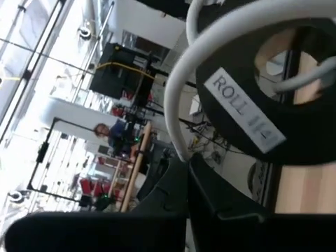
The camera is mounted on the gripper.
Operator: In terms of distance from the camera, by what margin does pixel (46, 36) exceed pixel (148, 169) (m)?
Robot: 1.0 meters.
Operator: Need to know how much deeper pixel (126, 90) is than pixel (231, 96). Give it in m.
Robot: 2.6 meters.
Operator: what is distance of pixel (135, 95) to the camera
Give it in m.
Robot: 2.7 meters.
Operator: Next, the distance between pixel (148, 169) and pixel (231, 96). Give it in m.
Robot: 2.5 meters.
